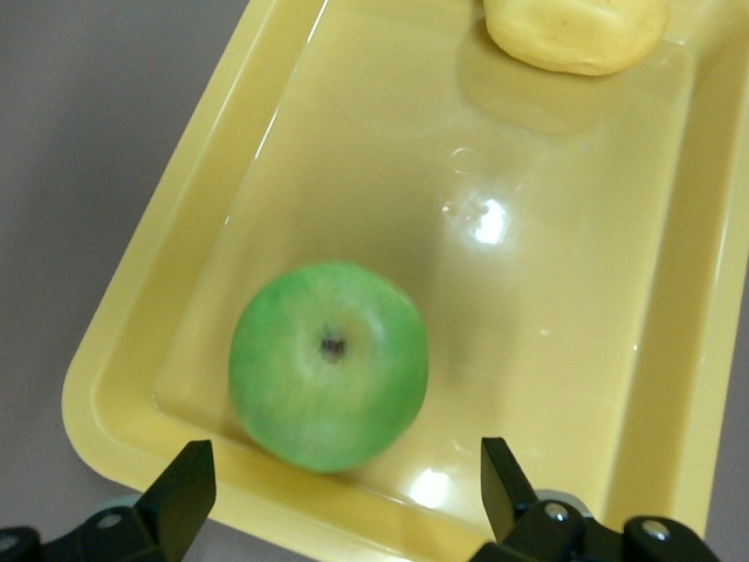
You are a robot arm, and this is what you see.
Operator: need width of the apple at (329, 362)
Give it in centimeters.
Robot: 7.0
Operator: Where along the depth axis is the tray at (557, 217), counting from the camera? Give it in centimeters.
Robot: 23.1
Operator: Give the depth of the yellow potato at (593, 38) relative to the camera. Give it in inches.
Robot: 8.7
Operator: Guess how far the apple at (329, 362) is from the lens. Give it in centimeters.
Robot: 14.5
